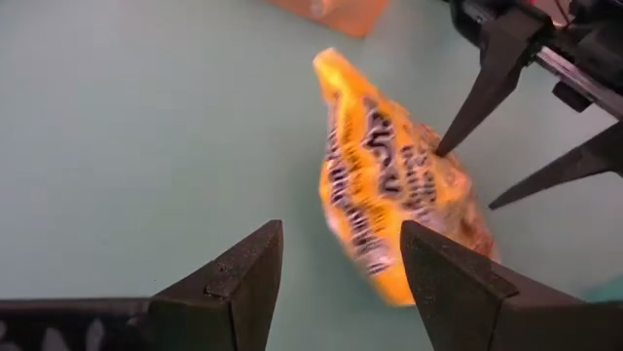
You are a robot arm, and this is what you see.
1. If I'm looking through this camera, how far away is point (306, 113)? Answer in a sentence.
The distance between the lens and point (306, 113) is 22 centimeters.
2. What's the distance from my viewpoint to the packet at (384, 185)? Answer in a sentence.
The picture puts the packet at (384, 185) at a depth of 14 centimeters.
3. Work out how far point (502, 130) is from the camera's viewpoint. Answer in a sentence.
Looking through the camera, point (502, 130) is about 29 centimeters away.
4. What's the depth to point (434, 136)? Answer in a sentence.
The camera sees point (434, 136) at a depth of 19 centimeters.
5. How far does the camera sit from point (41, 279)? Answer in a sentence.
Point (41, 279) has a depth from the camera of 12 centimeters.
